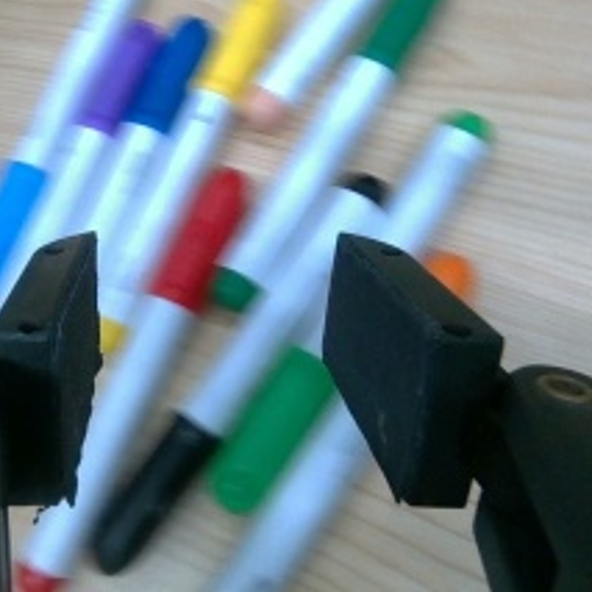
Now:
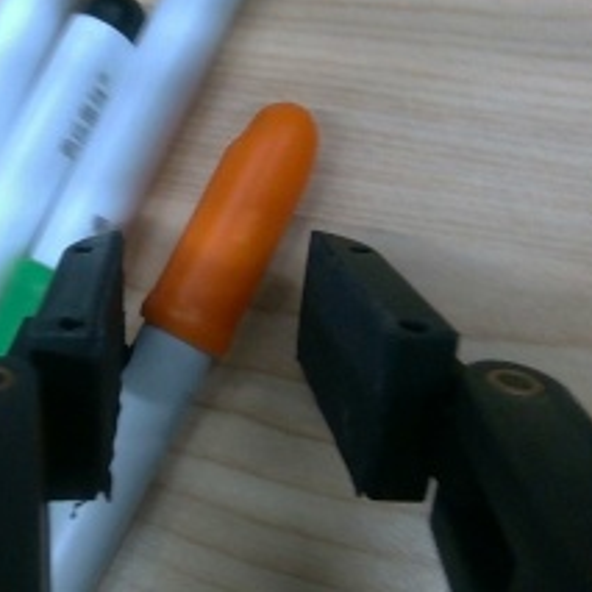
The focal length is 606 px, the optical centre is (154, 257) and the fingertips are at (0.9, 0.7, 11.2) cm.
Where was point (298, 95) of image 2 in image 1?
[489, 264]
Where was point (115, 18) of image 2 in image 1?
[368, 191]
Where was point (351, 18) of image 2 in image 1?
[533, 217]
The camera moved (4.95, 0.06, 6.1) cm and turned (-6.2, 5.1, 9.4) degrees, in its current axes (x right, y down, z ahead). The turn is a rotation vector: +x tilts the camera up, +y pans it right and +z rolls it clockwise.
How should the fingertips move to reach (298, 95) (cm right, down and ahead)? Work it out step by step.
Same point in image 1: (489, 264)
Lens distortion: small
Corrected for the turn = (489, 264) rotated by (6.2, -5.1, -9.4) degrees = (416, 151)
Disparity in x = 416 - 298 = 118 px
Pixels from centre = 416 - 154 = 262 px
Depth = (focal length * move right - pixels from centre * move ahead) / disparity = (606 * 4.95 - 262 * 6.1) / 118 = (2999.7 - 1598.2) / 118 = 1401.5 / 118 = 11.9 cm
Right of the camera = (x - centre x) * depth / focal length = (298 - 154) * 11.9 / 606 = 2.8 cm
Down from the camera = (y - centre y) * depth / focal length = (95 - 257) * 11.9 / 606 = -3.2 cm
Offset = (right, down, depth) - fingertips = (2.8, -3.2, 11.9) - (0.9, 0.7, 11.2) = (1.9, -3.9, 0.7) cm
Would closing now pinch that exact spot? no
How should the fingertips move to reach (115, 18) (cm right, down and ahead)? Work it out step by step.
Same point in image 1: (368, 191)
Lens distortion: small
Corrected for the turn = (368, 191) rotated by (6.2, -5.1, -9.4) degrees = (294, 97)
Disparity in x = 294 - 115 = 179 px
Pixels from centre = 294 - 154 = 140 px
Depth = (focal length * move right - pixels from centre * move ahead) / disparity = (606 * 4.95 - 140 * 6.1) / 179 = (2999.7 - 854) / 179 = 2145.7 / 179 = 12.0 cm
Right of the camera = (x - centre x) * depth / focal length = (115 - 154) * 12.0 / 606 = -0.8 cm
Down from the camera = (y - centre y) * depth / focal length = (18 - 257) * 12.0 / 606 = -4.7 cm
Offset = (right, down, depth) - fingertips = (-0.8, -4.7, 12.0) - (0.9, 0.7, 11.2) = (-1.7, -5.4, 0.8) cm
Would closing now pinch that exact spot? no
